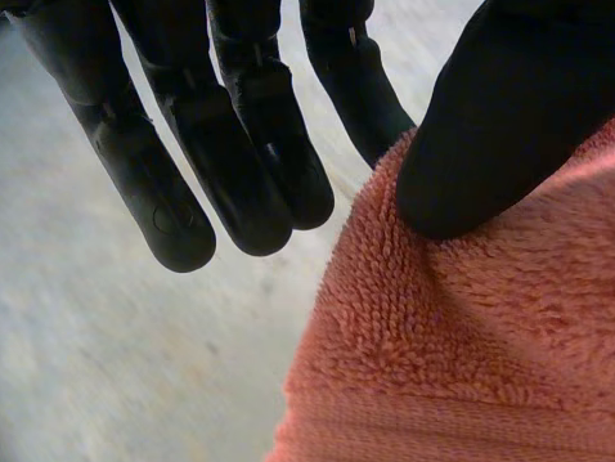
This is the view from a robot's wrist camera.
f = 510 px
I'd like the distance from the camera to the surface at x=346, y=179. 734 millimeters.
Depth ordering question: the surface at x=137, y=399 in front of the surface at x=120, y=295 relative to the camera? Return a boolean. True
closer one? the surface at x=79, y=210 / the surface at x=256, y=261 The surface at x=256, y=261.
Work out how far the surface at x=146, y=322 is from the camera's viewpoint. 669 millimeters.
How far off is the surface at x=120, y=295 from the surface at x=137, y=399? 159 millimeters.
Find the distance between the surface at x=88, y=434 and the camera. 601 millimeters.
